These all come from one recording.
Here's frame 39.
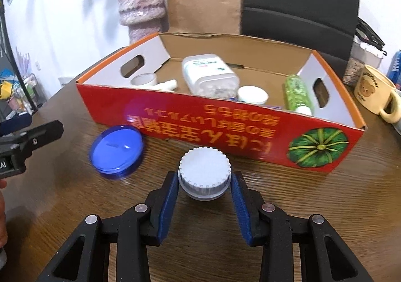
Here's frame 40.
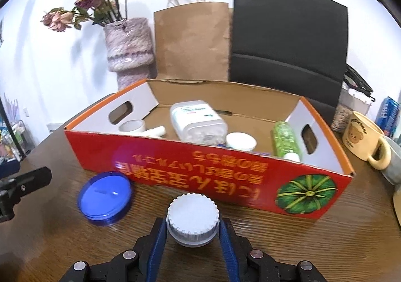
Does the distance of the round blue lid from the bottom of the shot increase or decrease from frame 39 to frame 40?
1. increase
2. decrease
2.
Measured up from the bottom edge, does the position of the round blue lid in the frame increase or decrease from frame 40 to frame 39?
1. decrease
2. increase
2.
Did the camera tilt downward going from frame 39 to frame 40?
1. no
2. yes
1.
